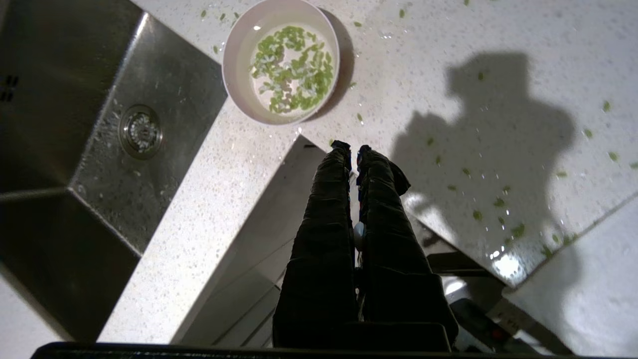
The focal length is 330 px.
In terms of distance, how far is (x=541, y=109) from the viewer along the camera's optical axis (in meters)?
0.29

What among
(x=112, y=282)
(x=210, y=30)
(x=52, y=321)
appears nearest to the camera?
(x=210, y=30)

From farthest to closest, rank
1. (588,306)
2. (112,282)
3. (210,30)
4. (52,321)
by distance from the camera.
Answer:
(112,282)
(52,321)
(210,30)
(588,306)

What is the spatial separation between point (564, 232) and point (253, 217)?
325mm

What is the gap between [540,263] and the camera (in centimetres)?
30.2

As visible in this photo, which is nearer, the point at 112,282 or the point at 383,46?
the point at 383,46

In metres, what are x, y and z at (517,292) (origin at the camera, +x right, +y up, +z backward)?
(0.189, -0.103, -0.309)

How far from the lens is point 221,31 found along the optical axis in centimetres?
37.7

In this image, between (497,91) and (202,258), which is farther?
(202,258)

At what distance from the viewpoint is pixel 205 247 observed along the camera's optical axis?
413mm

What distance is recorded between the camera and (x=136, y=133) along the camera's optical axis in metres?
0.70

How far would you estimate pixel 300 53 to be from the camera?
0.34 m

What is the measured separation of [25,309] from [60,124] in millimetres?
347

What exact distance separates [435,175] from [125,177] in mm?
682

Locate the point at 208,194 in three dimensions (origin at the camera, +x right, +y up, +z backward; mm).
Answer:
(-139, -12, -404)

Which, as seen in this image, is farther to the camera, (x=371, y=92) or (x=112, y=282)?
(x=112, y=282)

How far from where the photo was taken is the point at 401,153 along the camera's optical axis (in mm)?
331

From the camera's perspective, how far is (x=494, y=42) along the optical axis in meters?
0.29

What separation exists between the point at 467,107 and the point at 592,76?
101 mm

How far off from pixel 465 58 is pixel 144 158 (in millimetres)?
660

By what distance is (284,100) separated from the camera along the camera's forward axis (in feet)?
1.16

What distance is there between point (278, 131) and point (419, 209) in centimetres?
17.6

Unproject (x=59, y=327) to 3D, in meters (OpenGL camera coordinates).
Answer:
(-0.435, -0.237, -0.538)
